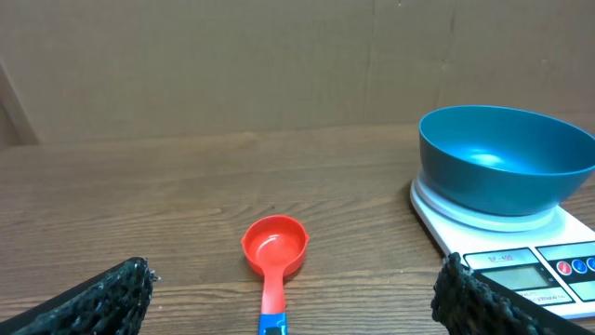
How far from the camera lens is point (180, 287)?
29.4cm

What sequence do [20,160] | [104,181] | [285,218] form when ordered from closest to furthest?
[285,218]
[104,181]
[20,160]

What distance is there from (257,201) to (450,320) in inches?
13.11

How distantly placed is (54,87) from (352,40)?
1.814ft

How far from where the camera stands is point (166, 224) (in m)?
0.376

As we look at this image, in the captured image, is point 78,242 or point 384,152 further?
point 384,152

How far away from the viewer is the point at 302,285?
0.290 meters

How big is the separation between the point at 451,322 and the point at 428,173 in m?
0.268

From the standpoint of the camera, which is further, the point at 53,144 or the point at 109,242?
the point at 53,144

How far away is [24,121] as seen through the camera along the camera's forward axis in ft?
1.908

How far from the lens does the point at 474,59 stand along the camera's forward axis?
0.563 meters

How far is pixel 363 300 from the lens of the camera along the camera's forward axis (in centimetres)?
27.3

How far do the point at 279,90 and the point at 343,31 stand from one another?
15.6 cm

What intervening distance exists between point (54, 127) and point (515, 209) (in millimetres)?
765

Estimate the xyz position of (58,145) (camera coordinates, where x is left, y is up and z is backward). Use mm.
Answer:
(485, 46, -602)

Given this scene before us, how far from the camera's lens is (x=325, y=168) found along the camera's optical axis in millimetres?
474

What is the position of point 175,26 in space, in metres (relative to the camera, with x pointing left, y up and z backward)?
(0.209, 0.241, -0.510)

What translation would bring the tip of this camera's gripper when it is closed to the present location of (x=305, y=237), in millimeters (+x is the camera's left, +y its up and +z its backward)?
(-8, -36, -207)

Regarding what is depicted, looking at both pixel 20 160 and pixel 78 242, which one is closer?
pixel 78 242

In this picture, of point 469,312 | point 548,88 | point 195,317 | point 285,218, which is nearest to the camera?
point 469,312

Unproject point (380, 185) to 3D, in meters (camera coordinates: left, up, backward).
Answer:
(-0.116, -0.024, -0.426)

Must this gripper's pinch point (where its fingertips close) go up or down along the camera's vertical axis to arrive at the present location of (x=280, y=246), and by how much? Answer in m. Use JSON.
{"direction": "down", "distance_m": 0.049}

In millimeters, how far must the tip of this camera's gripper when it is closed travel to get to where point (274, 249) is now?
231

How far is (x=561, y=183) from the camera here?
257 millimetres

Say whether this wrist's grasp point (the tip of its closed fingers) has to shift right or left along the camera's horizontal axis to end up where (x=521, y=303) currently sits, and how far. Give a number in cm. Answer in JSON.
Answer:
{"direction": "right", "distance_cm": 5.0}

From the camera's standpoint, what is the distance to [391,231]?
1.139ft

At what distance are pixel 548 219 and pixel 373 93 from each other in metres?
0.363
